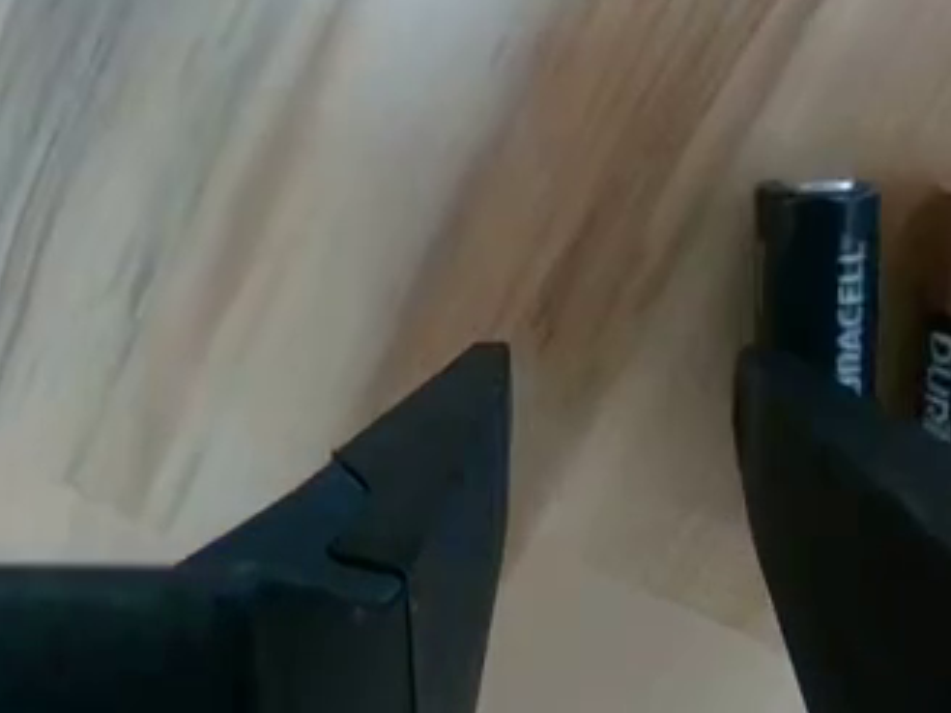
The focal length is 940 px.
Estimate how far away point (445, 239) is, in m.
0.12
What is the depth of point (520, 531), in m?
0.13
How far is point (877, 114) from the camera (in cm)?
11.4
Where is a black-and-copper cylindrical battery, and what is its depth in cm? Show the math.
Pixel: (819, 218)
Edges: (758, 289), (877, 289)
Apparent size = 877 - 758 = 119 px
Real size: about 1.3 cm
Depth = focal length * real size / apparent size = 940 * 1.3 / 119 = 10.3 cm
